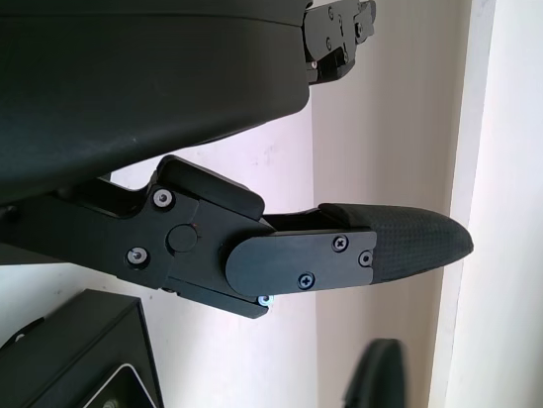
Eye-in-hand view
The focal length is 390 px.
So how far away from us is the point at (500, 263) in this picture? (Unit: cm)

It's about 42 cm away.

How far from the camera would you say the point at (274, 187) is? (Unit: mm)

352 mm, roughly.

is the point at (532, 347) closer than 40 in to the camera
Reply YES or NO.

YES

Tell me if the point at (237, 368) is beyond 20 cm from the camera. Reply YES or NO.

YES

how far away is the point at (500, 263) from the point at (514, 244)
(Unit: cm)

3 cm or so.

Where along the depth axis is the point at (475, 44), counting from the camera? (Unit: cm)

Close to 33 cm.

